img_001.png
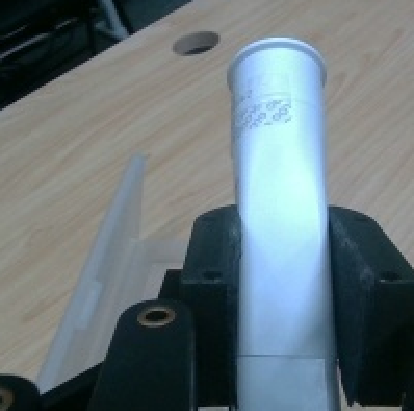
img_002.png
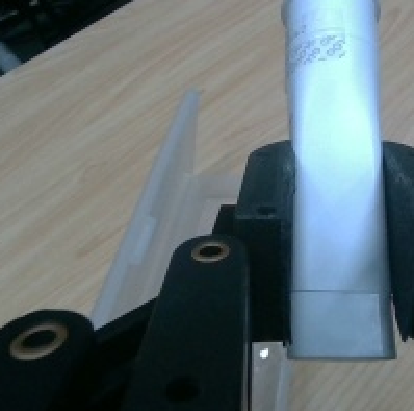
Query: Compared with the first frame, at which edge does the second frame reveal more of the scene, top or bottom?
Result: bottom
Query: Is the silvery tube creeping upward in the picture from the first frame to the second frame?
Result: yes
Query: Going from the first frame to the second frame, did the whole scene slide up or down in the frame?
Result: up
